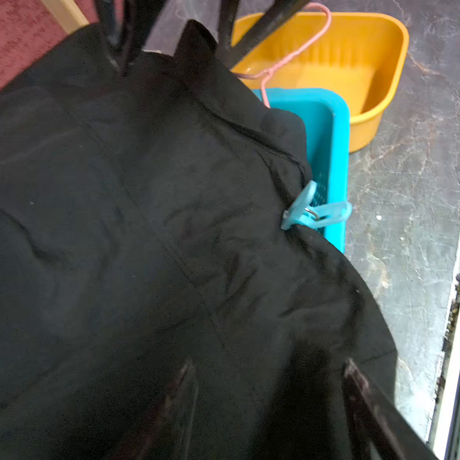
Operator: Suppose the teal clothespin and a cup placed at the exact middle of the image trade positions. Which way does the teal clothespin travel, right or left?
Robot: Left
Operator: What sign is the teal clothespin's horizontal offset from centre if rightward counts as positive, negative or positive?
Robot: Positive
